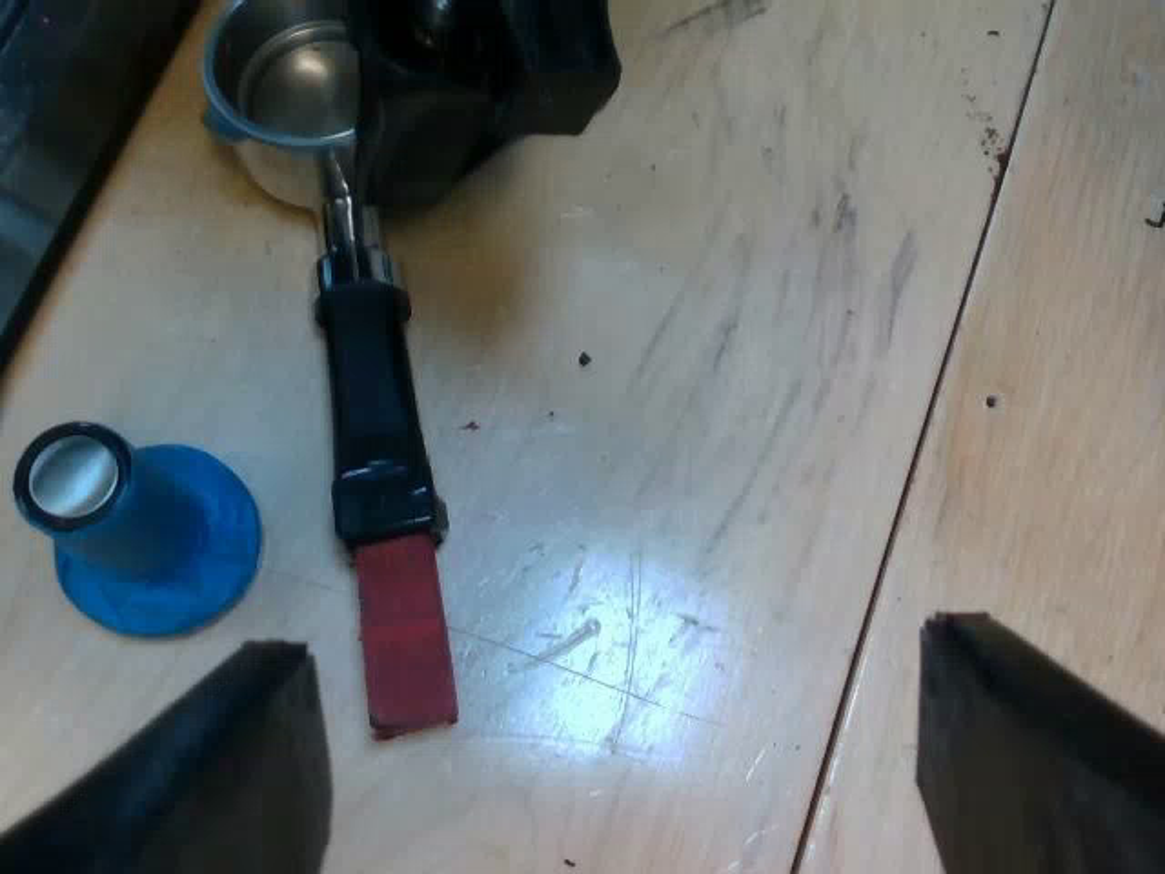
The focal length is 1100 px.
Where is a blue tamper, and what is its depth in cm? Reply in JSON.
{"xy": [137, 528], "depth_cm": 24.5}
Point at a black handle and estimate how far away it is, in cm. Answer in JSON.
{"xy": [372, 410], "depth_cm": 28.7}
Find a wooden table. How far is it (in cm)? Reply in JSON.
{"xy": [765, 326], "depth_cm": 33.1}
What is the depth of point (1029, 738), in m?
0.10
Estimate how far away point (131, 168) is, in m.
0.33
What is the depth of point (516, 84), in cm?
21.0
